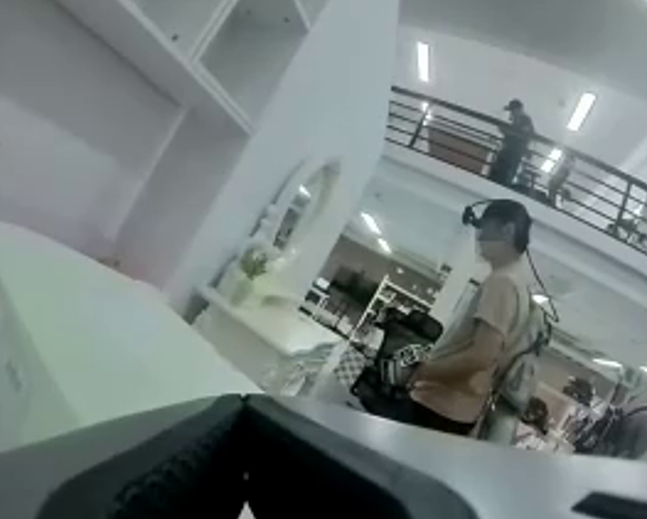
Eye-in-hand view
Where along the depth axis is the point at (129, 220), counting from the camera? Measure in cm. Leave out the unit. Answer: 92
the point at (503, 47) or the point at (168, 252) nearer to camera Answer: point at (168, 252)
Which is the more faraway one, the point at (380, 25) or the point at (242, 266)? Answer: point at (380, 25)
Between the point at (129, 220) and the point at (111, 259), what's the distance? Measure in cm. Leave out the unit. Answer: 12
